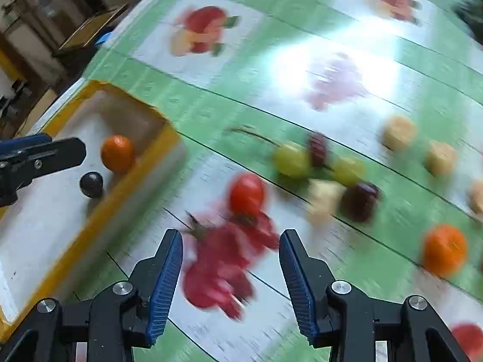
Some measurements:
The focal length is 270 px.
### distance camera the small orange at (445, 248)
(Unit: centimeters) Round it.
The depth is 12 centimeters.

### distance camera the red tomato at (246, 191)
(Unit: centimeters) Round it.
The depth is 19 centimeters.

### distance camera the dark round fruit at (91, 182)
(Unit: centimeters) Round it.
The depth is 24 centimeters.

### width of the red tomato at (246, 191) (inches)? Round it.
1 inch, roughly.

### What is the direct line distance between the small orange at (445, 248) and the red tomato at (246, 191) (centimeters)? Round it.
Roughly 15 centimeters in a straight line.

